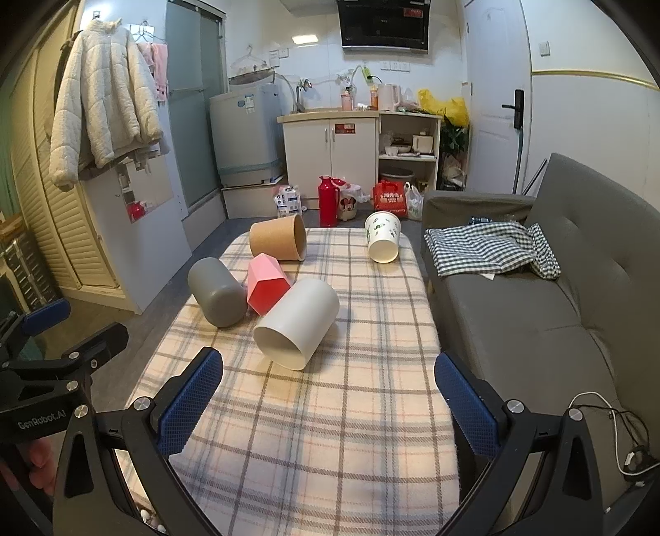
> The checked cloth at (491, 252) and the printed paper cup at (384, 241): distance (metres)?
They're about 0.59 meters apart.
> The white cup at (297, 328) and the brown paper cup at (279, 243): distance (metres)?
They're about 0.21 meters apart.
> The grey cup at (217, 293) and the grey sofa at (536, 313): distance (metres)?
They're about 0.82 meters apart.
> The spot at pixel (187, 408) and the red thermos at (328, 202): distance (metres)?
They're about 1.69 meters apart.
